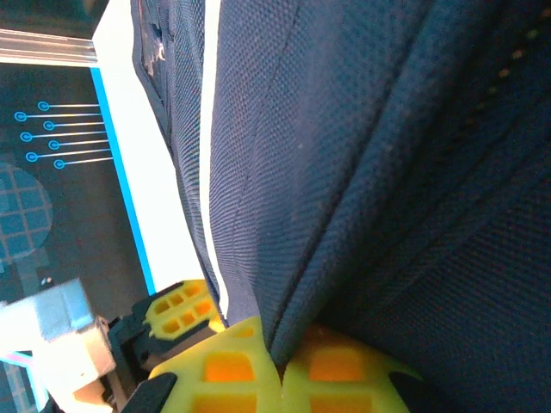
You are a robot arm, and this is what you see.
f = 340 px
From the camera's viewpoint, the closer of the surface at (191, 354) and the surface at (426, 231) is the surface at (426, 231).
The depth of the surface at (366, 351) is 6.7 cm.
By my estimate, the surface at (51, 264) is 60.7 cm from the camera.
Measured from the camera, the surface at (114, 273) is 67.4 cm away.
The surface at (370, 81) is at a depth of 3.9 cm.
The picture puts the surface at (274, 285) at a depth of 6.4 cm.
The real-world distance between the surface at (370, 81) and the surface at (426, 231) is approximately 2.3 cm.
